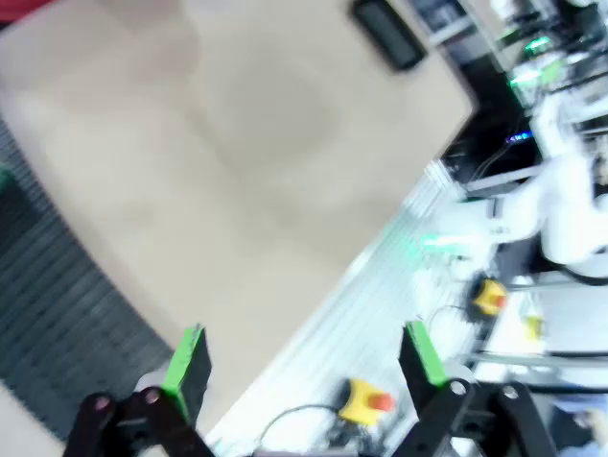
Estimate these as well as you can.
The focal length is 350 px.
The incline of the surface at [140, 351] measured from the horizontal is 3°.
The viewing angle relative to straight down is 33°.
